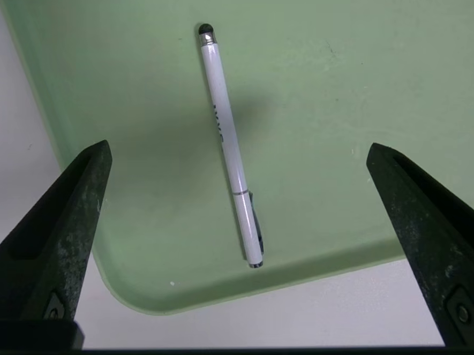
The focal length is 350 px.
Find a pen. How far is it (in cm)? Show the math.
Location: (228, 125)
Endpoints: (203, 24), (257, 267)
Span in pixels = √((257 - 203)² + (267 - 24)²) = 249 px
Physical span ≈ 13.9 cm
Distance from the camera = focal length · physical span / span in pixels = 350 · 13.9 / 249 = 19.5 cm
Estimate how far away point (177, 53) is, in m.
0.188
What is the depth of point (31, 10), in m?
0.184
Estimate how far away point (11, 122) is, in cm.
19.8
